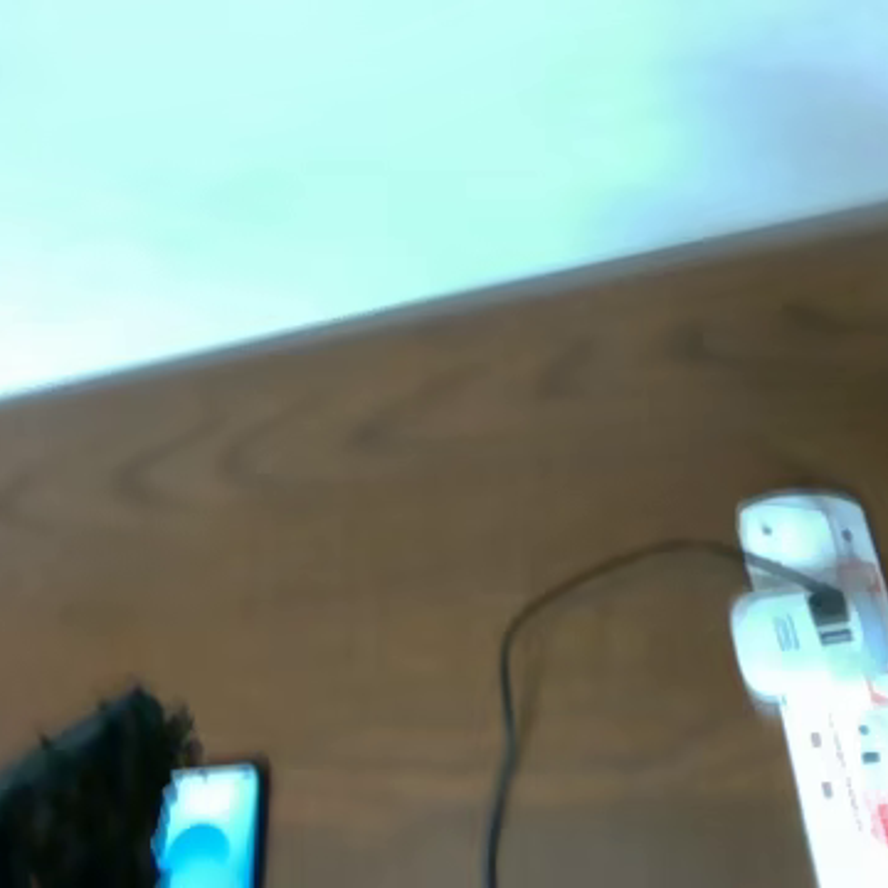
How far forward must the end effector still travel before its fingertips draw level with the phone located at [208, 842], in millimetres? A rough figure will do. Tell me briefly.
Looks like 242 mm.
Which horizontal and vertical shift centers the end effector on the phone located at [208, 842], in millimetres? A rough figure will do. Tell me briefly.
Go 188 mm left and 323 mm down.
